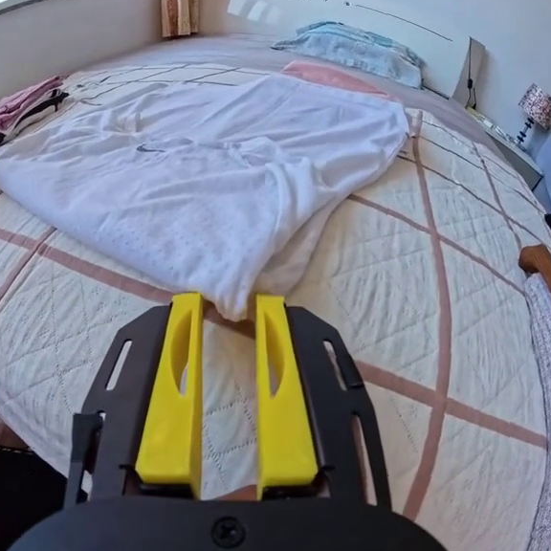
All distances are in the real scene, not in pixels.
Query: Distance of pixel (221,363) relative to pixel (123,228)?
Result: 13.9 centimeters
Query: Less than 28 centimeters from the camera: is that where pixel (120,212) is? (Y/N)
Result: Y
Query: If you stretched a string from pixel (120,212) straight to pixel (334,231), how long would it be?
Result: 19.6 centimeters
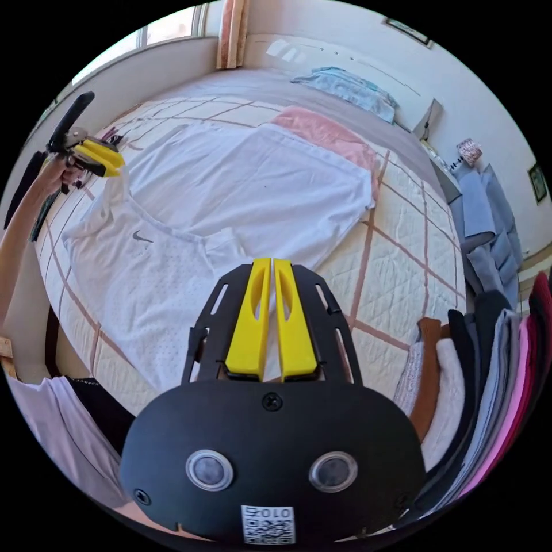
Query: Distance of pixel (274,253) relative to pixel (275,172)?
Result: 15.7 centimeters
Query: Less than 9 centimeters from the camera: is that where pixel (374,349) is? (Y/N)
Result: N
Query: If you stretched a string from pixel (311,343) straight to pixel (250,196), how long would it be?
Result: 25.5 centimeters
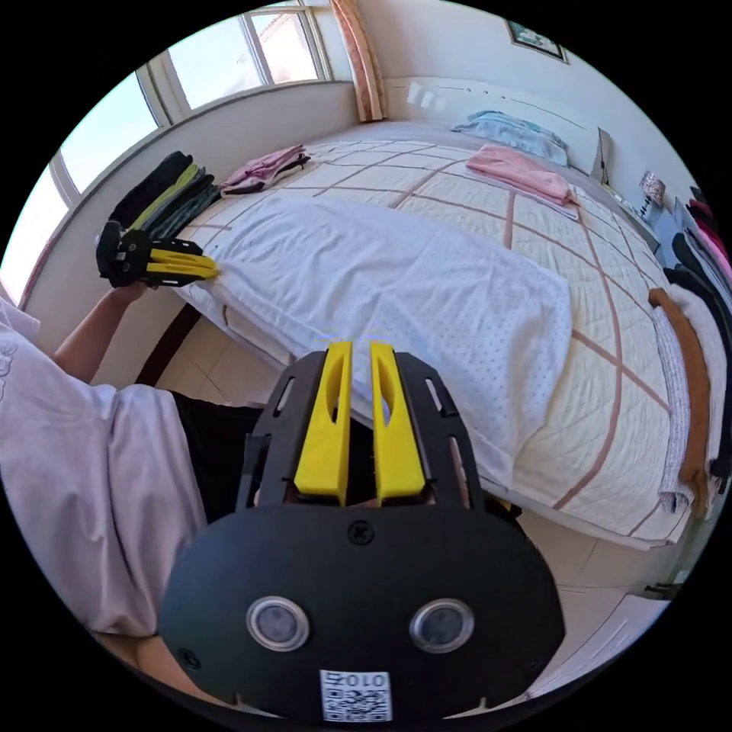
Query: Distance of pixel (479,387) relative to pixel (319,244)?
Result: 27.1 centimeters
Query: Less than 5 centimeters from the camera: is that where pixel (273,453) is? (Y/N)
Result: N
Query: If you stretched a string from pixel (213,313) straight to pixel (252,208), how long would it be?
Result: 28.9 centimeters
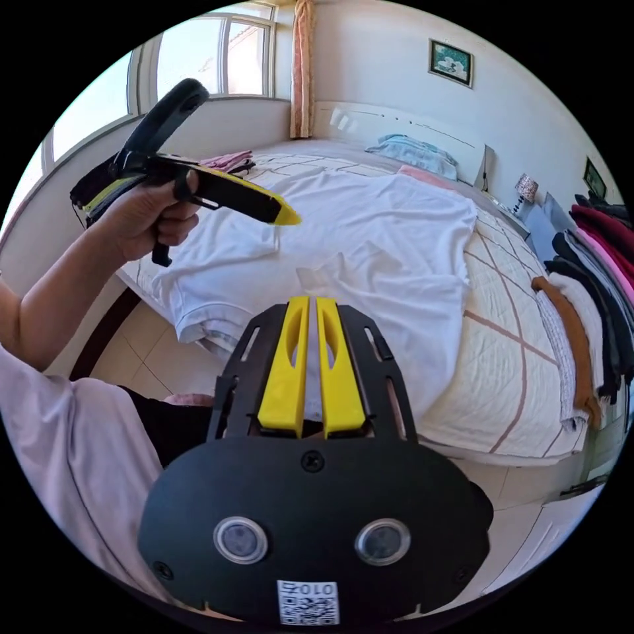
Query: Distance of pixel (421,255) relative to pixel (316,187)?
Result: 34.7 centimeters
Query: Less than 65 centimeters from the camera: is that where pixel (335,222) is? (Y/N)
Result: Y
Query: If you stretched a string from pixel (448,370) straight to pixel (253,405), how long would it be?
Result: 20.0 centimeters
